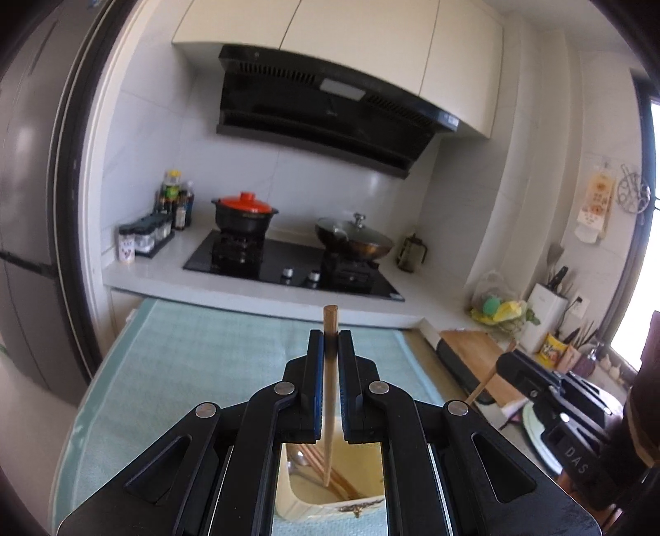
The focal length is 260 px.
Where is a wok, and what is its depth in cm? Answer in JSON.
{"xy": [354, 241], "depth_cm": 85.1}
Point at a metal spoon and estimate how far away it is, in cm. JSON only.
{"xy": [298, 456], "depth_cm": 27.0}
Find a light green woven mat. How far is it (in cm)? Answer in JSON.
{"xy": [198, 342], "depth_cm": 51.6}
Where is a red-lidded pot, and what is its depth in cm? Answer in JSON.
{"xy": [245, 215], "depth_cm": 79.5}
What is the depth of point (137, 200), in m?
0.687
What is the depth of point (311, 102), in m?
0.818
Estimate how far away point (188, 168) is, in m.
0.962
